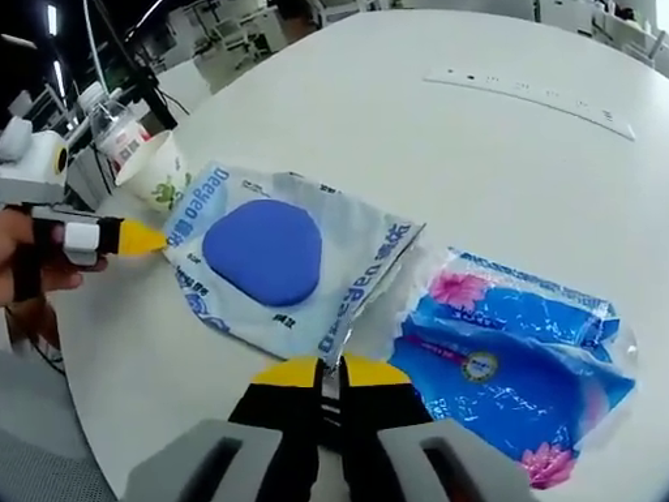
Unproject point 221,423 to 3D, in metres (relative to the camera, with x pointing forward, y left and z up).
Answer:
(0.059, 0.030, -0.047)

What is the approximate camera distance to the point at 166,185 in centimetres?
21.2

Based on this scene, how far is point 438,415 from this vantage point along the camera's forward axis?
0.109 m

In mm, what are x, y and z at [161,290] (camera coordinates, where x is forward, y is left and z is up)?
(210, 154, -37)

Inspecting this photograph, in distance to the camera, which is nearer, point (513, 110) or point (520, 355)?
point (520, 355)

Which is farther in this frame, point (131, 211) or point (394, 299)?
point (131, 211)

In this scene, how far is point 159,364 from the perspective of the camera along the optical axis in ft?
0.549

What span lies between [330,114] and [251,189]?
0.463ft

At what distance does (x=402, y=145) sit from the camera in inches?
8.93

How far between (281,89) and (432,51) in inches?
10.47

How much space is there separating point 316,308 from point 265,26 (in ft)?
14.742

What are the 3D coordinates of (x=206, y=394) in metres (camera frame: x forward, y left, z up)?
(0.147, 0.081, -0.095)

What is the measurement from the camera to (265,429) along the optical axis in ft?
0.195

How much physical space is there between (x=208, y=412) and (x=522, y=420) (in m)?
0.178

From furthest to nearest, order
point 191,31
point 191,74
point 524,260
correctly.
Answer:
1. point 191,31
2. point 191,74
3. point 524,260

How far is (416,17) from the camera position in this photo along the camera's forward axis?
52.8cm

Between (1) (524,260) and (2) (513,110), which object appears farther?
(2) (513,110)

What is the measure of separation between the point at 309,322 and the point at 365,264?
0.157 feet

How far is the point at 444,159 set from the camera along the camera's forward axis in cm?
20.4

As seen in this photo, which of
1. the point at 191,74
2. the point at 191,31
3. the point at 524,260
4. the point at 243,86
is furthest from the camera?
the point at 191,31

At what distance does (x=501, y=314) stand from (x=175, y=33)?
5268mm

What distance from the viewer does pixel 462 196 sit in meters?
0.180

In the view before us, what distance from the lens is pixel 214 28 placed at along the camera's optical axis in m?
3.005
